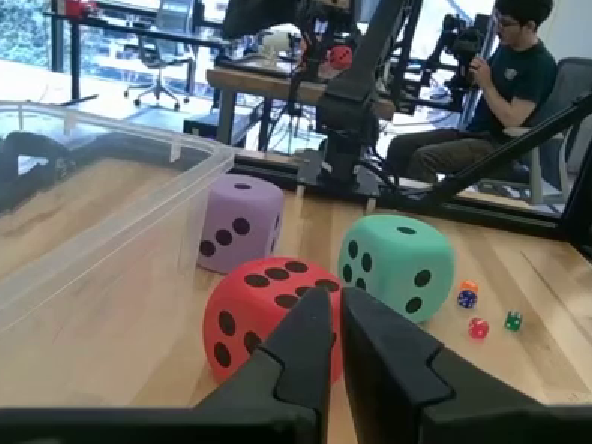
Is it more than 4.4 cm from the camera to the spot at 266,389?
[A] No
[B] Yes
B
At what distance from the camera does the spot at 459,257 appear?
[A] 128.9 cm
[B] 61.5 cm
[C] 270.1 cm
B
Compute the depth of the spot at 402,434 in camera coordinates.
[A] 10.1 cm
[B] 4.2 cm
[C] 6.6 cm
C
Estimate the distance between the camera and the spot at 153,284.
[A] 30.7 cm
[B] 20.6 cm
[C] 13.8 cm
A
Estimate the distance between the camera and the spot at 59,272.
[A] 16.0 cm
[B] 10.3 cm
A
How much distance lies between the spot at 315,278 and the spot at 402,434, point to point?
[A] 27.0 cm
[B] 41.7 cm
A
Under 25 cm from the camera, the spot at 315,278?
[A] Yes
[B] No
B
